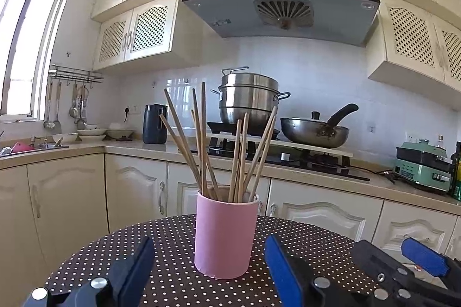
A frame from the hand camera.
How wide does the hand have to open to take the pink cup? A rough figure will do. Don't use digits.
eight centimetres

